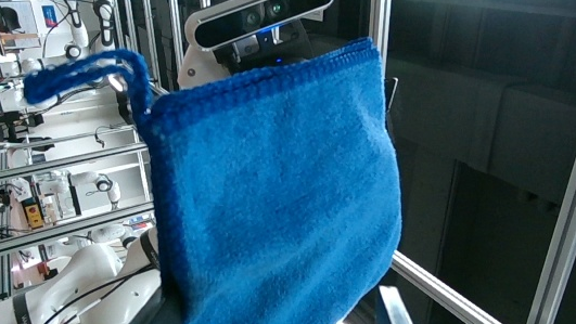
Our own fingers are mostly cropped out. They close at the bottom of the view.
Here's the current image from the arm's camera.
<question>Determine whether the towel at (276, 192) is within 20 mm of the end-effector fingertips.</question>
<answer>nope</answer>
